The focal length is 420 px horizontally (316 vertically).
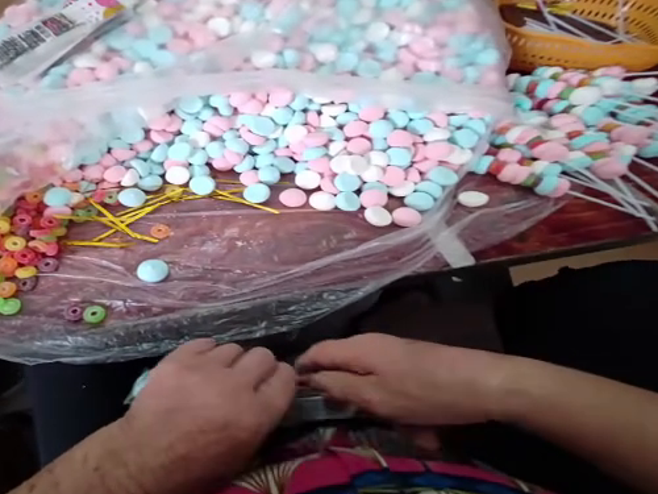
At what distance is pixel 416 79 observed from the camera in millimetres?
449

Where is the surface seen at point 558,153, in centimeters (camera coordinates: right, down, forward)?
(23.6, -13.6, 49.6)

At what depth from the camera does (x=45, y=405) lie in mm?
338

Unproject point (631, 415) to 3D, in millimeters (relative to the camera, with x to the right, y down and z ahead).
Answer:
(131, 96, 253)

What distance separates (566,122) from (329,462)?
0.494m

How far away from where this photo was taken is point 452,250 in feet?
1.406

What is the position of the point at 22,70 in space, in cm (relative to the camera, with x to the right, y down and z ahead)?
(-29.0, -21.9, 31.4)

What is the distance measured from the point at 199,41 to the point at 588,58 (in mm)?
496

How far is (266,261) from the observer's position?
0.389 meters

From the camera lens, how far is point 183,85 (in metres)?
0.366

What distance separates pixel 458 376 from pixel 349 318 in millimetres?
498

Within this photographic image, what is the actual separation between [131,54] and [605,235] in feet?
1.740

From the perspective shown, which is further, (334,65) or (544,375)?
(334,65)

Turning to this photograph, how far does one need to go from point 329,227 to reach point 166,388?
0.767 feet

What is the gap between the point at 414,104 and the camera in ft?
1.492

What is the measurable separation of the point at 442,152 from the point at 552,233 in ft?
0.460

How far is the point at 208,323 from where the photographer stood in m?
0.342

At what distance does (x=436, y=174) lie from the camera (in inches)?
18.11

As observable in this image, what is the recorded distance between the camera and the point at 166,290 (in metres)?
0.355
